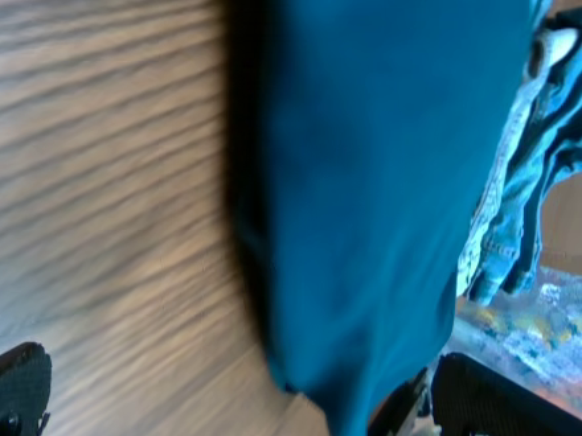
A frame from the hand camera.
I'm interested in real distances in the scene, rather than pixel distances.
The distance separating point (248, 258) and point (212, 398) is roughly seven centimetres.
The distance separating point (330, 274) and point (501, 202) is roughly fifty-one centimetres.
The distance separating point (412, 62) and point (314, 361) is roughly fourteen centimetres.
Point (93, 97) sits eleven centimetres from the camera.
